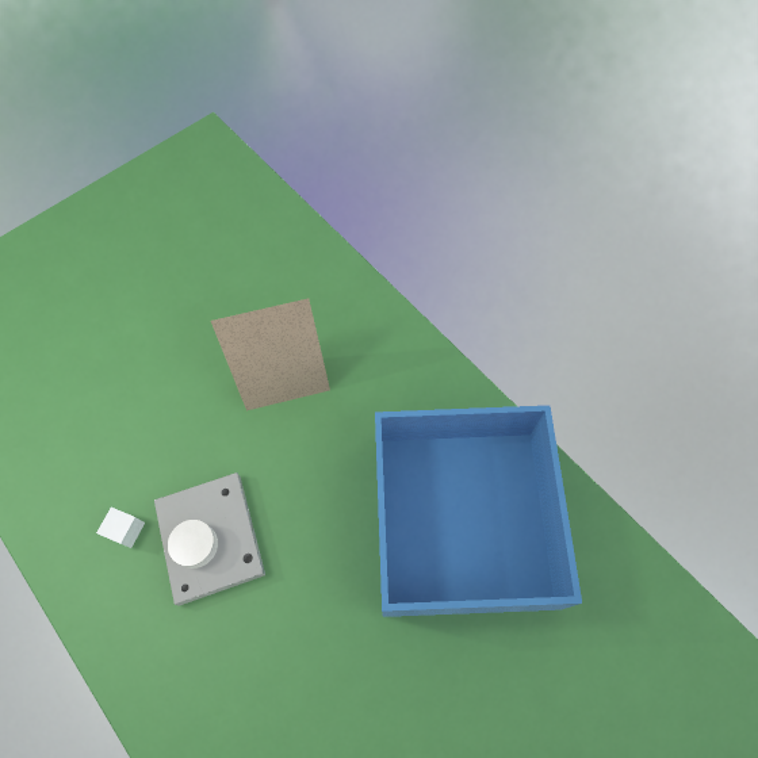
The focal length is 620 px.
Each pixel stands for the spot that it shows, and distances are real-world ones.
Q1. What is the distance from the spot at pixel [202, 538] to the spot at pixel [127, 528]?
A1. about 3.2 in

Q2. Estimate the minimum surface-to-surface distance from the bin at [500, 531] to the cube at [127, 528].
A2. about 9.9 in

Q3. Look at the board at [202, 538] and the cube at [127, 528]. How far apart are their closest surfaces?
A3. about 0.7 in

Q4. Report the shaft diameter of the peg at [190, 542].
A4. about 1.8 in

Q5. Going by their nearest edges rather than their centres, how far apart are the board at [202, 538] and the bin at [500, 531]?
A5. about 4.7 in

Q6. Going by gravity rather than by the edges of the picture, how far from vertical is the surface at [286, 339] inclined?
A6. about 18°

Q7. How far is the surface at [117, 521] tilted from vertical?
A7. about 90°

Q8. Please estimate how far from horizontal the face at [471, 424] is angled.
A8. about 90°

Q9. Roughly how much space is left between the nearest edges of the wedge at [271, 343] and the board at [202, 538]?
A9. about 3.1 in

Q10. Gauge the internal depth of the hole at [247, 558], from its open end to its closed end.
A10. about 0.5 in

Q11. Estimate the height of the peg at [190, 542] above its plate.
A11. about 0.8 in

